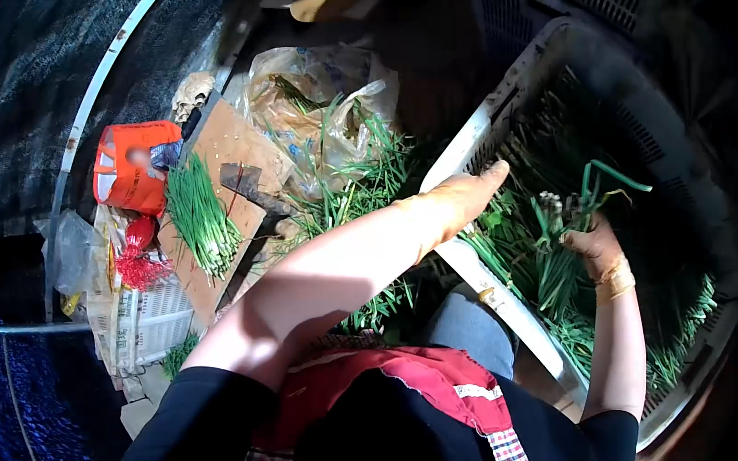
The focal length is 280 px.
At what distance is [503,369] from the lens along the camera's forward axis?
327 mm

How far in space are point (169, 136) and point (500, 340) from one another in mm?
1037

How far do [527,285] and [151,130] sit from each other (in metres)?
1.079

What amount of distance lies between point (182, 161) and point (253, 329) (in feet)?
2.837

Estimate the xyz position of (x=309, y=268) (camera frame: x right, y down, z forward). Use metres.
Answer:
(-0.045, 0.029, 0.211)

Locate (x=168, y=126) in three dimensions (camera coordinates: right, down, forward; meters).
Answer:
(-0.673, -0.352, 0.721)

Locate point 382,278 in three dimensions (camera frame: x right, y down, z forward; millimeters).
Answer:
(12, 43, 247)

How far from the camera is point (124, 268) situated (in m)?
0.608

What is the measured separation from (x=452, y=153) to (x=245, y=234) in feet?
1.584

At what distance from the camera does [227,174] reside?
2.077 ft

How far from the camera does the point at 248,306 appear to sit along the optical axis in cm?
19.4

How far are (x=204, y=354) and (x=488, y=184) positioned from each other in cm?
30.8

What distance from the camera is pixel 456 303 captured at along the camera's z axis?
14.55 inches

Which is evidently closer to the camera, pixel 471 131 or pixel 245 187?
pixel 471 131

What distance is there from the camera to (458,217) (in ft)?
0.888

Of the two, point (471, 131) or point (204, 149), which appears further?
point (204, 149)

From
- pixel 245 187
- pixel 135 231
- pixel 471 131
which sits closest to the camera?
pixel 471 131

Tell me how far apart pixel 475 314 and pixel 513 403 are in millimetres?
167

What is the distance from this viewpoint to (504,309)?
1.044 ft

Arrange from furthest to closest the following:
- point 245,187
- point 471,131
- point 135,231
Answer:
point 135,231 > point 245,187 > point 471,131

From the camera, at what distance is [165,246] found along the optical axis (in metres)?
0.777

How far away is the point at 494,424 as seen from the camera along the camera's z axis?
162mm
